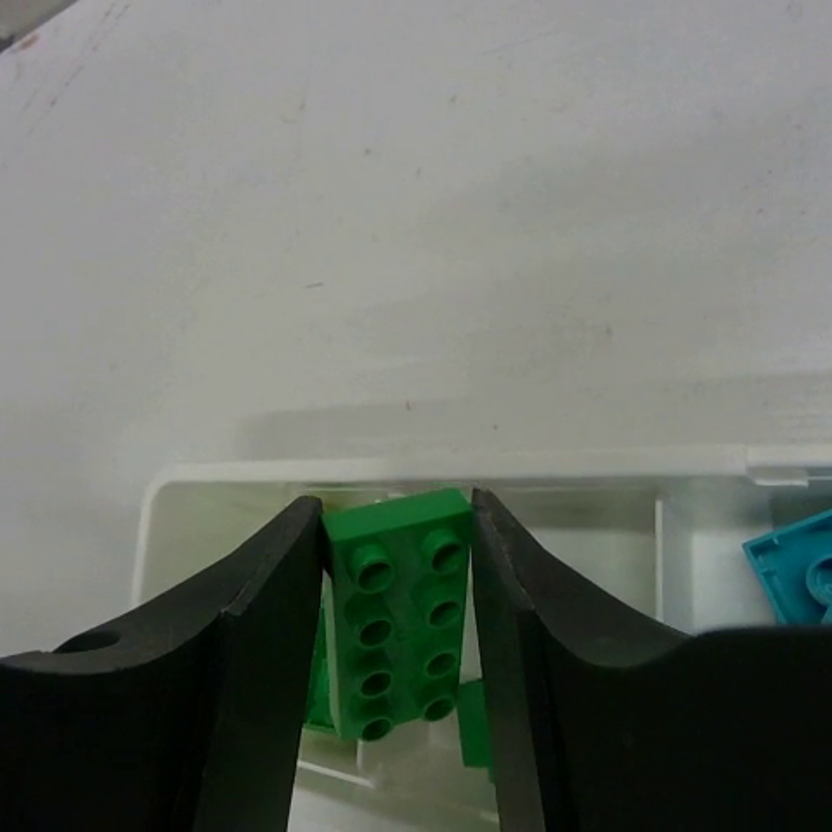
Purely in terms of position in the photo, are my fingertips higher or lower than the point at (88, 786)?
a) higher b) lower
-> a
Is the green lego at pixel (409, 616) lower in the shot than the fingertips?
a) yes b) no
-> a
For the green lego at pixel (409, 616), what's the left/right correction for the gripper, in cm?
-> Right 0.3 cm.
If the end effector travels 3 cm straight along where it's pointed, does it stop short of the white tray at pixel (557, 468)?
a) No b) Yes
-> a
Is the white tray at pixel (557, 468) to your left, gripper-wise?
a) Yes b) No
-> b
